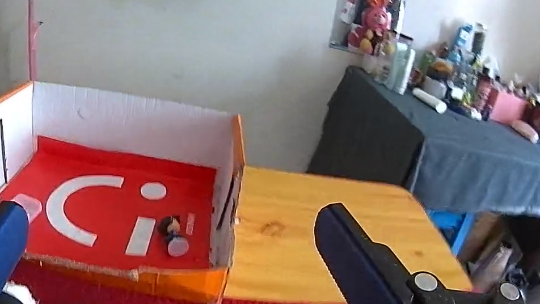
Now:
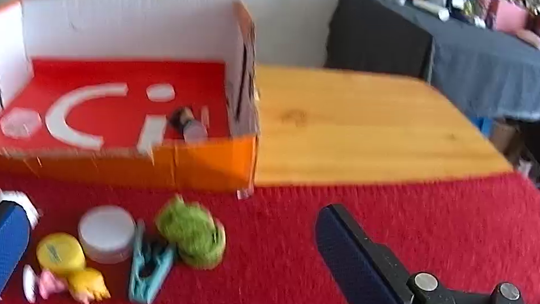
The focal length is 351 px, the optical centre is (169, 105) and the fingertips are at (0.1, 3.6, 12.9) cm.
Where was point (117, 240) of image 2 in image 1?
out of view
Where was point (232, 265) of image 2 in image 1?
out of view
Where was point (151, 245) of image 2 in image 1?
out of view
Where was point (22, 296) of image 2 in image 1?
out of view
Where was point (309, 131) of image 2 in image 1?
[283, 246]
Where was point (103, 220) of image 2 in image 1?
out of view
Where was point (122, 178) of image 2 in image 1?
[109, 283]
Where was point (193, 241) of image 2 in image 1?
out of view
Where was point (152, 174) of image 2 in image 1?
[135, 285]
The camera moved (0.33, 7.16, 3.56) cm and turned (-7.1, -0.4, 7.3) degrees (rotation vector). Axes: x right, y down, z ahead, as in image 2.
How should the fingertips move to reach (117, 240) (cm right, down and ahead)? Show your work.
In image 1: out of view, so can't triangulate
Estimated depth ≈ 20.9 cm
Right of the camera ≈ -3.3 cm
Down from the camera ≈ 8.6 cm
From the fingertips = (right, down, depth) − fingertips = (-3.3, 8.6, 20.9) − (0.1, 3.6, 12.9) = (-3.4, 5.0, 8.0) cm
If I closed now, would that point be between the fingertips? no
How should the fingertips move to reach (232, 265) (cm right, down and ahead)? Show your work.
In image 1: out of view, so can't triangulate
Estimated depth ≈ 20.3 cm
Right of the camera ≈ 4.0 cm
Down from the camera ≈ 10.1 cm
From the fingertips = (right, down, depth) − fingertips = (4.0, 10.1, 20.3) − (0.1, 3.6, 12.9) = (3.9, 6.5, 7.4) cm
If I closed now, would that point be between the fingertips? no
